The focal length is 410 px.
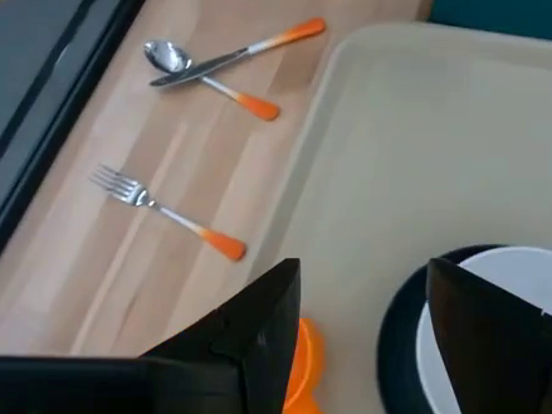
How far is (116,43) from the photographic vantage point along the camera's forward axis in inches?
23.21

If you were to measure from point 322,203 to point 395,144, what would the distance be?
0.10 metres

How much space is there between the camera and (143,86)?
0.55 meters

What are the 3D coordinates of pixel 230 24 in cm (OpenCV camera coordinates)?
(-5.9, -24.4, 55.0)

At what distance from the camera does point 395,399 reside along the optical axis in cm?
31.6

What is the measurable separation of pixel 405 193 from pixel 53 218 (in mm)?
413

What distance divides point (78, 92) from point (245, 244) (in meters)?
0.32

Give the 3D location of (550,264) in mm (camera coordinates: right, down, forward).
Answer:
(197, 42, 274)

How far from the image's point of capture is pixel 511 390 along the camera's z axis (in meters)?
0.06

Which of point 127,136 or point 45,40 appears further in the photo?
point 45,40

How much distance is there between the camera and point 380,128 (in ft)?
1.42

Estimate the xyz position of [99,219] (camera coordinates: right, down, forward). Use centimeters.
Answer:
(-20.4, 1.5, 49.4)

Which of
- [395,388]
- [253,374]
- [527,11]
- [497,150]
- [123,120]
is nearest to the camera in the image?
[253,374]

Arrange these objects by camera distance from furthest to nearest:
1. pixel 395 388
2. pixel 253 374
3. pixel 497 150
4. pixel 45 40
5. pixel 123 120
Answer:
pixel 45 40 → pixel 123 120 → pixel 497 150 → pixel 395 388 → pixel 253 374

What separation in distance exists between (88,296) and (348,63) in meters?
0.39

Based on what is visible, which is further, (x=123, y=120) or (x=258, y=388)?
(x=123, y=120)

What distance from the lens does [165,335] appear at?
42.2 cm

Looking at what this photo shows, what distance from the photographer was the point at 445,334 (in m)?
0.09

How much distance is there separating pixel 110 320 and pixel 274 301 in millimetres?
419

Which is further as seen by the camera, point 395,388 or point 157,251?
point 157,251

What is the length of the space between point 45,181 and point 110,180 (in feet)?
0.32

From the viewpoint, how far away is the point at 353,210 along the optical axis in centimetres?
41.0

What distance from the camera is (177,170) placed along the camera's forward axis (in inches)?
19.27
